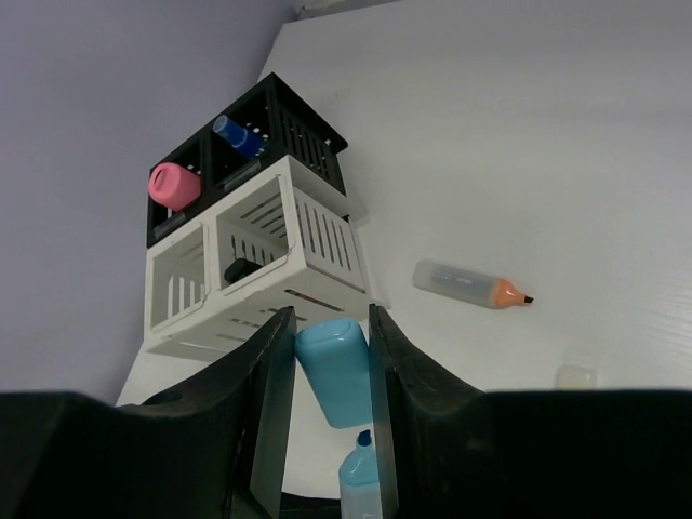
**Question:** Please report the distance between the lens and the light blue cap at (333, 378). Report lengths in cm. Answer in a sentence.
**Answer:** Along the camera's viewing axis, the light blue cap at (333, 378) is 14.2 centimeters out.

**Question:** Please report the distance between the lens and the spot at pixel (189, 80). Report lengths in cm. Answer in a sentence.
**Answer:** Along the camera's viewing axis, the spot at pixel (189, 80) is 60.3 centimeters out.

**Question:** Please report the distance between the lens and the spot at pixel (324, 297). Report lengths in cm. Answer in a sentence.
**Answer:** Along the camera's viewing axis, the spot at pixel (324, 297) is 34.8 centimeters out.

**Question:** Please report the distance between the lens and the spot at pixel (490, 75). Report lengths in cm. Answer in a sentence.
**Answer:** Along the camera's viewing axis, the spot at pixel (490, 75) is 42.2 centimeters out.

